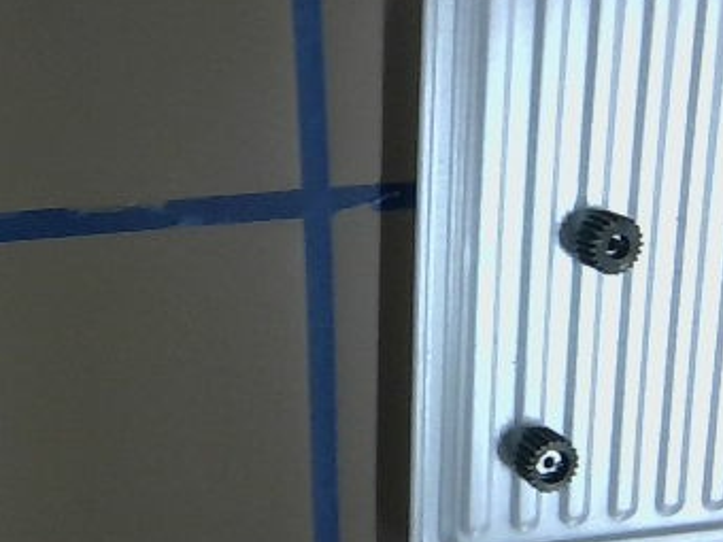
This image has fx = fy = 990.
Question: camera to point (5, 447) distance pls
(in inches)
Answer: Approximately 13.2 inches.

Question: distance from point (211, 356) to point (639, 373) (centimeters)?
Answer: Around 16.4 centimeters, point to point.

